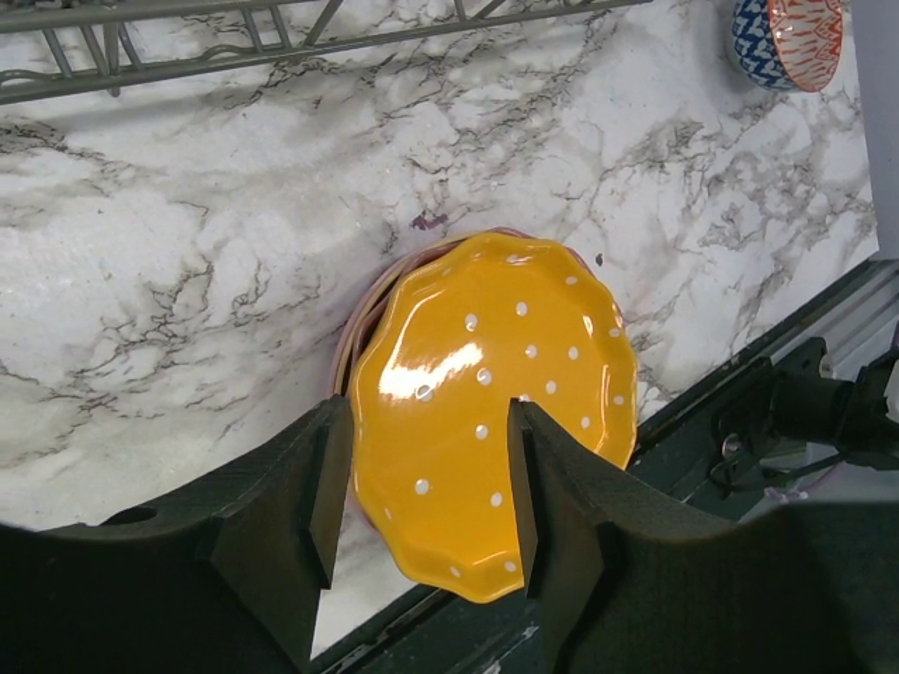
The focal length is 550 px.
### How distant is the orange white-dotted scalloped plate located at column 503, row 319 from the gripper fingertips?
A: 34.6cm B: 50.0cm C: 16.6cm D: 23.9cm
C

